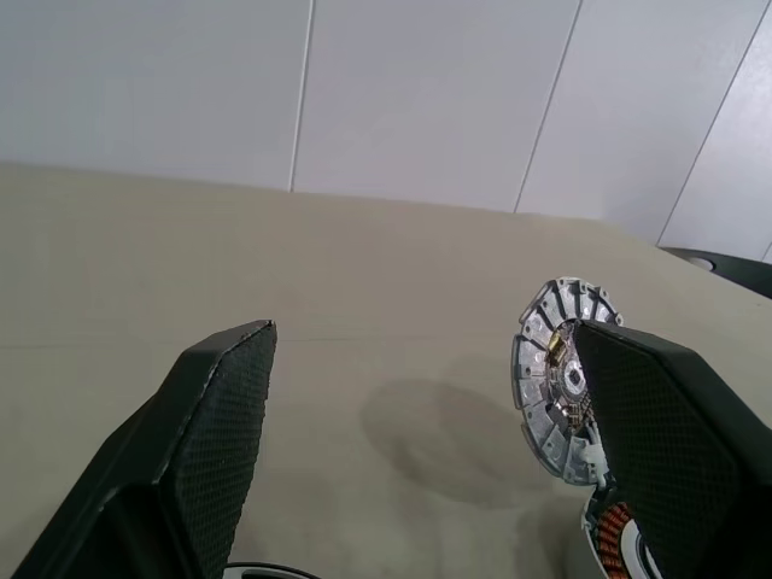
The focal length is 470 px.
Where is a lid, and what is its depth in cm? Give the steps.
Location: (561, 433)
Edge pixels: (553, 474), (573, 277)
Apparent span = sqrt((573 - 553)^2 + (474 - 277)^2) = 198 px
Physical span ≈ 8.8 cm
Depth = focal length * physical span / apparent span = 470 * 8.8 / 198 = 20.9 cm
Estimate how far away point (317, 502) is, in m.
0.20
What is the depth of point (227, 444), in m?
0.07
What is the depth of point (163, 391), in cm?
6.8
